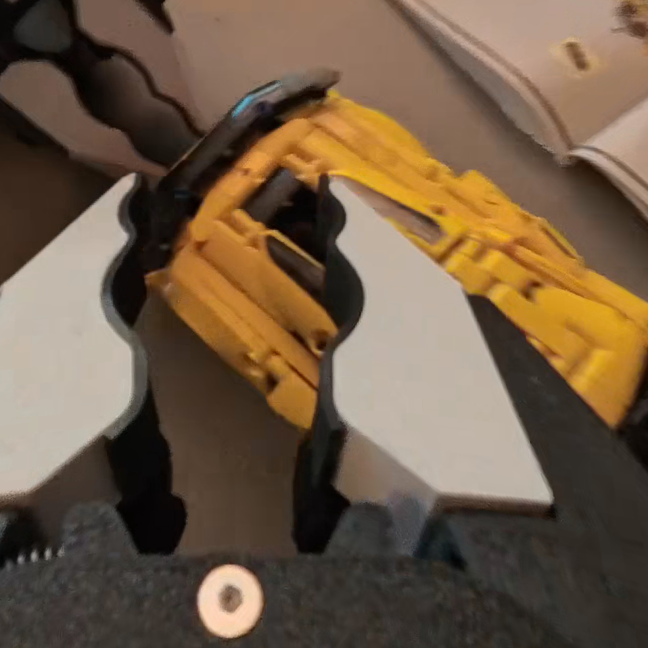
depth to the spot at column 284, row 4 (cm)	27.4
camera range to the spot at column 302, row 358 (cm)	19.4
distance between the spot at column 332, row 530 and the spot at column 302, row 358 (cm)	7.4
